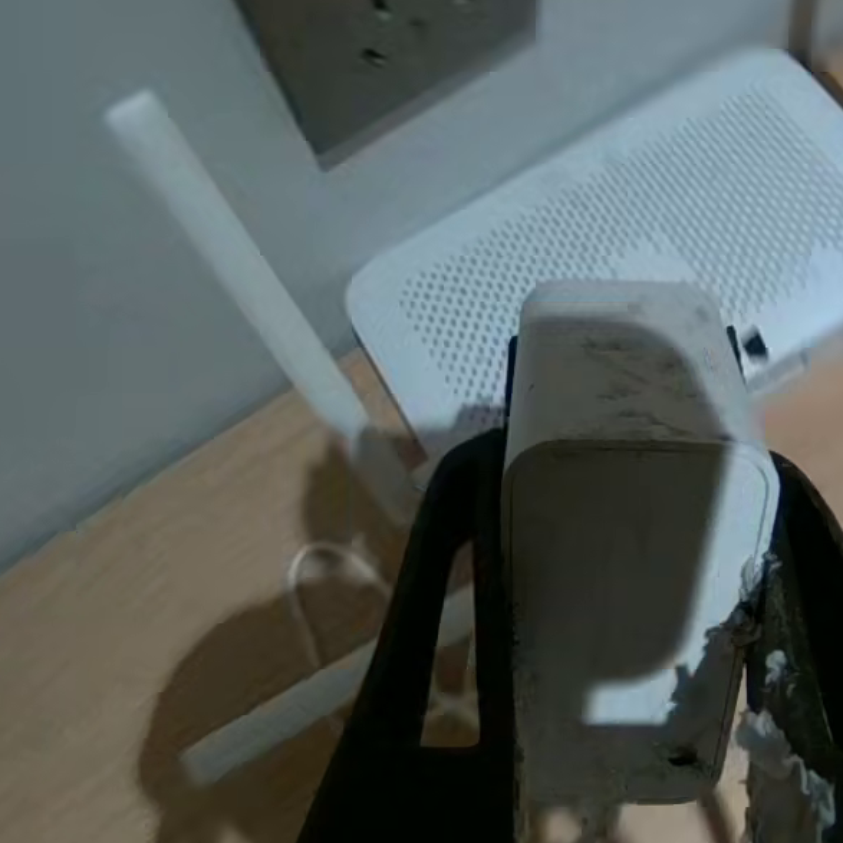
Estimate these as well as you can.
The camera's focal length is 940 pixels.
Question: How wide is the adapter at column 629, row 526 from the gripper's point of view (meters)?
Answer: 0.029 meters

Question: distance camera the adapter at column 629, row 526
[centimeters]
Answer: 10.1 centimeters

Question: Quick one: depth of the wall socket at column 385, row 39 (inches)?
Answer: 10.4 inches

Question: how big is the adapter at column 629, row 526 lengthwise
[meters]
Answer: 0.070 meters

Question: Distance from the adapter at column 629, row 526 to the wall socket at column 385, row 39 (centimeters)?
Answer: 21.8 centimeters

